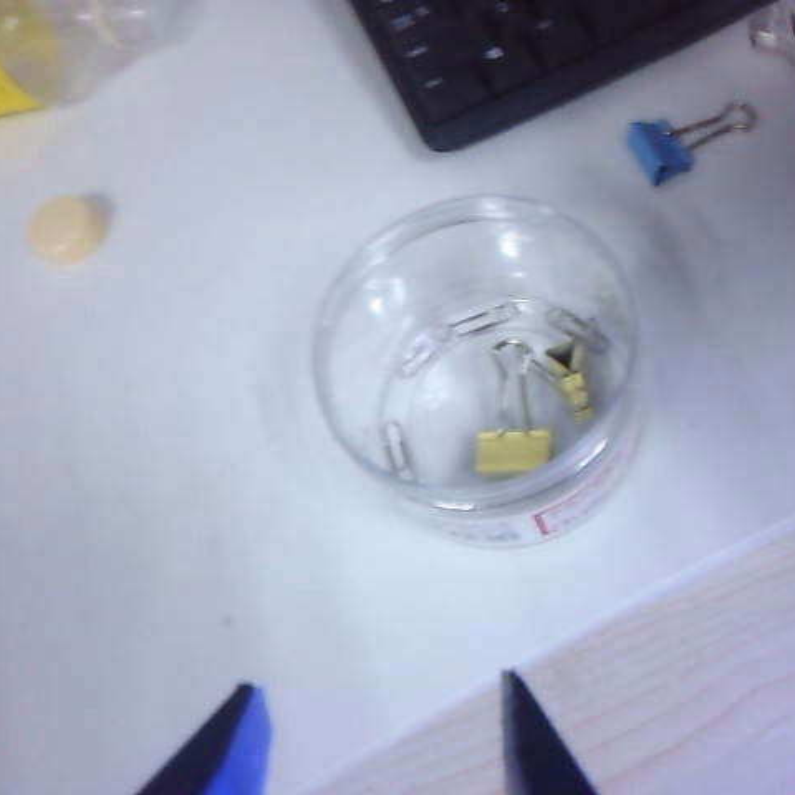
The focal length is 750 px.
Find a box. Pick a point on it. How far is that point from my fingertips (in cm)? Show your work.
Where the fingertips would meet: pixel (382, 701), depth ~ 9.5 cm
Box: pixel (476, 373), depth ~ 28.6 cm
Forward = object depth - fingertip depth = 28.6 - 9.5 = 19.1 cm
Right of the fingertips ~ 1.7 cm
Down from the fingertips ~ -4.8 cm
Total distance = sqrt(forward**2 + right**2 + down**2) = sqrt(19.1**2 + 1.7**2 + (-4.8)**2) = 19.8 cm
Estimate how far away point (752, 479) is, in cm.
25.0
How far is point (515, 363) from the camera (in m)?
0.284
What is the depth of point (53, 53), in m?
0.376
